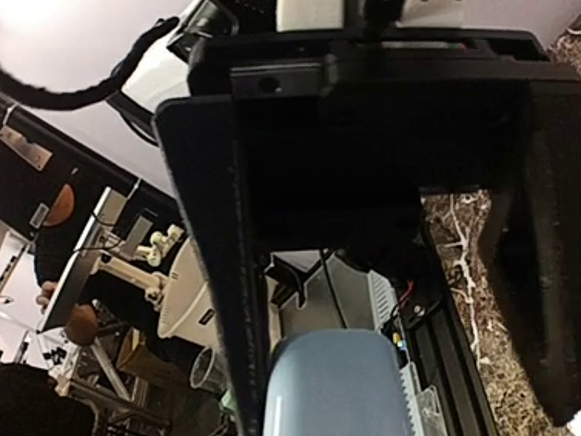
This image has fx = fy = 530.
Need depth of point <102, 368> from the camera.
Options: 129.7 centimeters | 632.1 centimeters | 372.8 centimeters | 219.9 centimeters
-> 372.8 centimeters
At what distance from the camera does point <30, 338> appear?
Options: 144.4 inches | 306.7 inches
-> 144.4 inches
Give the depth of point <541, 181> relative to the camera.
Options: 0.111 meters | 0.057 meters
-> 0.111 meters
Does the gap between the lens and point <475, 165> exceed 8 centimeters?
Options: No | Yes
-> Yes
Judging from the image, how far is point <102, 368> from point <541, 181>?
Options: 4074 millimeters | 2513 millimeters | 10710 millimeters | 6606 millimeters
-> 4074 millimeters
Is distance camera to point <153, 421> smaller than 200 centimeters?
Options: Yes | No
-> No
